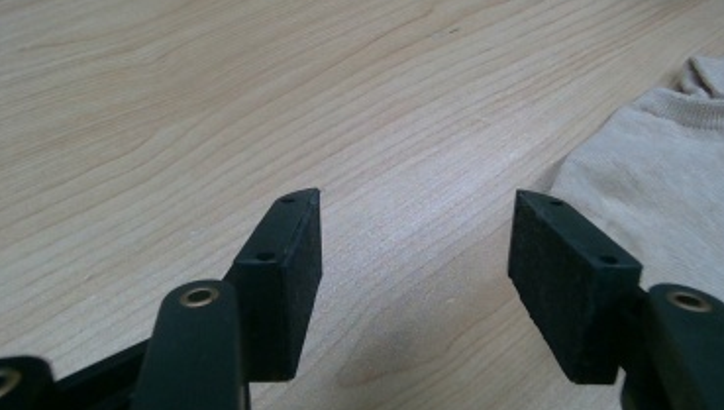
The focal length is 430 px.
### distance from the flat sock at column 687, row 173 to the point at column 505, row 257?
9 cm

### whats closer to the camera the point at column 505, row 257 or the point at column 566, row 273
the point at column 566, row 273

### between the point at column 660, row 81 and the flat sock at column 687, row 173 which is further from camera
the point at column 660, row 81

